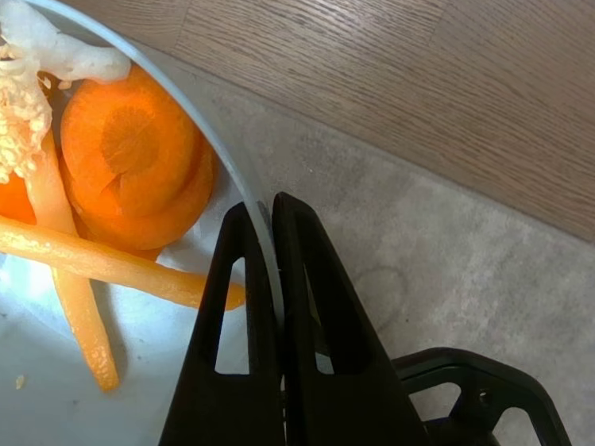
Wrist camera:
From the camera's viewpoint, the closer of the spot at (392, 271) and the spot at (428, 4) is the spot at (428, 4).
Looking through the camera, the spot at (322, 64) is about 0.702 m away.
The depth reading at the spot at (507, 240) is 0.784 m.
